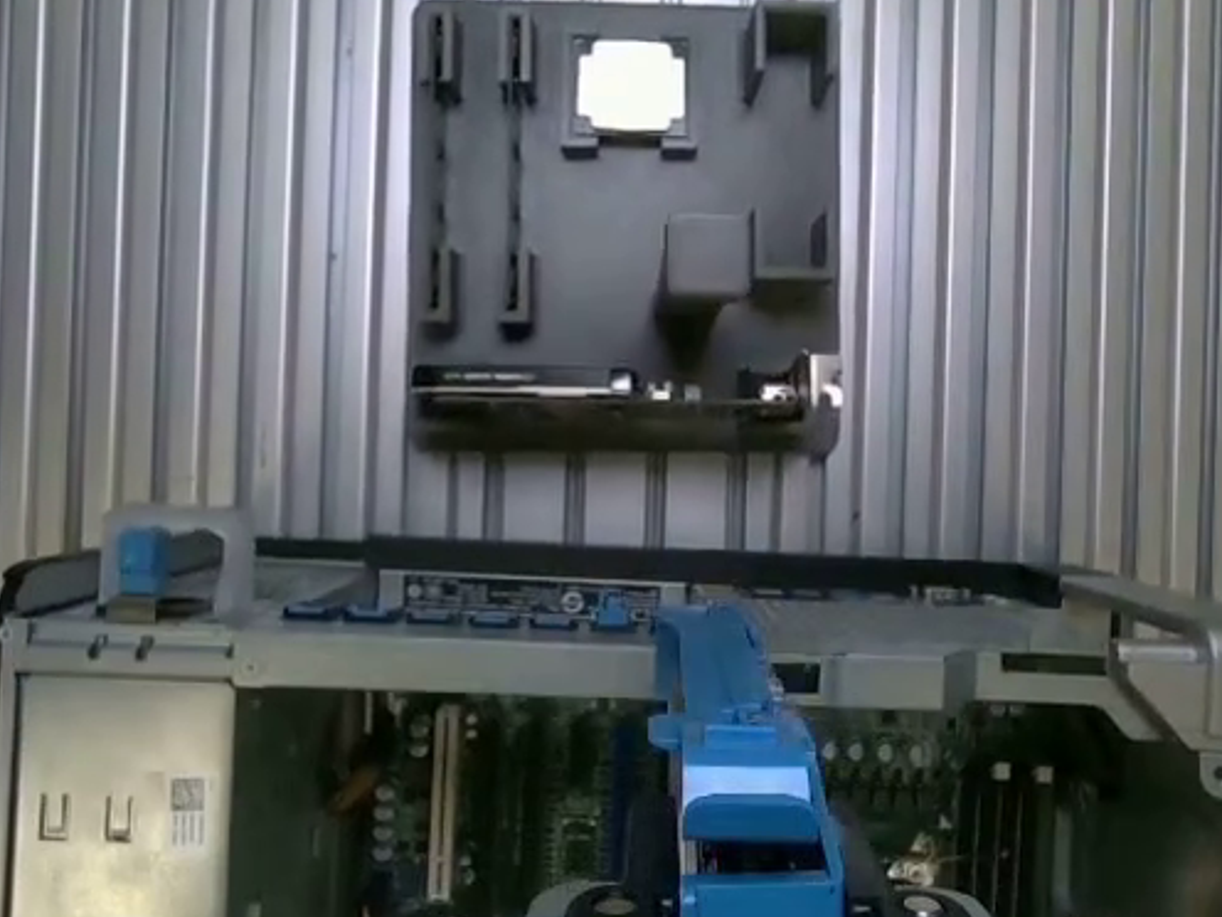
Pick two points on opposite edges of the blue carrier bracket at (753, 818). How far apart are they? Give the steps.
Actual size: about 2.0 cm
Opposite edges: (682, 827), (826, 810)
Size in pixels = sqrt((826 - 682)^2 + (827 - 810)^2) = 145 px
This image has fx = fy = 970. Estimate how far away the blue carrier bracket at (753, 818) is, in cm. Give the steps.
Depth = focal length * actual size / size in pixels = 970 * 2.0 / 145 = 13.4 cm
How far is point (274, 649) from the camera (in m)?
0.296
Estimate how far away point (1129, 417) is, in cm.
48.4
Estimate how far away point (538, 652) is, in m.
0.301
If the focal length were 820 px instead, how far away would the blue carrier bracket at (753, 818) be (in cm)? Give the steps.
Depth = focal length * actual size / size in pixels = 820 * 2.0 / 145 = 11.3 cm
